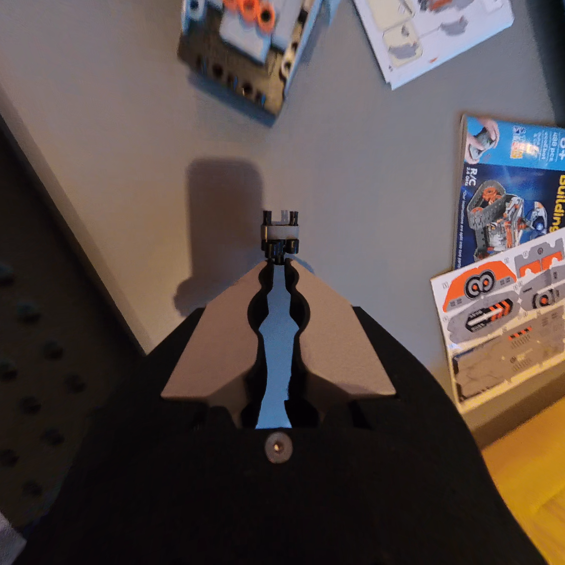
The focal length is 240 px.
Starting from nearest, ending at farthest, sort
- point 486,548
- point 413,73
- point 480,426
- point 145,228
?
point 486,548, point 145,228, point 413,73, point 480,426

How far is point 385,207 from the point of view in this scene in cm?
18.2

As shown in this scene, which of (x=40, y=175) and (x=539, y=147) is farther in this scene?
(x=539, y=147)

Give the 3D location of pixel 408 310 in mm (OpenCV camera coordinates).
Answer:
(104, 23, 196)

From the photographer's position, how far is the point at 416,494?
0.144ft

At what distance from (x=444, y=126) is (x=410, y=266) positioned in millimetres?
112

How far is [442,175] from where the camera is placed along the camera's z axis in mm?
190

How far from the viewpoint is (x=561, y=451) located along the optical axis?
20.0 cm

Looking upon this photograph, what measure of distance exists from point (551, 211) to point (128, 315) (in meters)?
0.356

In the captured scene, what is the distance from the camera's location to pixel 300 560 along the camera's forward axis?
0.121ft

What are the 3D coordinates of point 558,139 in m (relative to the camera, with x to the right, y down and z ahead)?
(0.237, -0.122, 0.203)

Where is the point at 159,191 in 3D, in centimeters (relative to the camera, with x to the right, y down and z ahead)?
(-7.7, -5.7, 14.9)

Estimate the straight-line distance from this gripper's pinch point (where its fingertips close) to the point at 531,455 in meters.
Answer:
0.277

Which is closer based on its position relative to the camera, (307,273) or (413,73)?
(307,273)

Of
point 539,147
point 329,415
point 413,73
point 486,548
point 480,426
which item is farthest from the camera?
point 480,426

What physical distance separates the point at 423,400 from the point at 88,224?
186 mm

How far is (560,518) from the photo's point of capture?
16.4cm

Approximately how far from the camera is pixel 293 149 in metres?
0.164

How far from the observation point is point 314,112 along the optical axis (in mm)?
164

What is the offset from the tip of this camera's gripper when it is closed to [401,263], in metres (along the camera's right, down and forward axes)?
(0.097, -0.002, 0.037)

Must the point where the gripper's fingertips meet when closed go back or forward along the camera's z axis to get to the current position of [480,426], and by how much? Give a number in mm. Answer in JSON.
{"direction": "forward", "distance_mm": 71}

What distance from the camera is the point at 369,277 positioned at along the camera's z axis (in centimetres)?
18.5

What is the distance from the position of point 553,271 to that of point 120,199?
362 millimetres

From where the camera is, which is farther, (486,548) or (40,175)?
(40,175)

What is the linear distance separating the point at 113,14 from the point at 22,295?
0.539 ft

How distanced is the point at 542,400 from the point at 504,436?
0.056 meters

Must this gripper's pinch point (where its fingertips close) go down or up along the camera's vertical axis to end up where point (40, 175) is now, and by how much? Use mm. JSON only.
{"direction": "up", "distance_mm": 48}
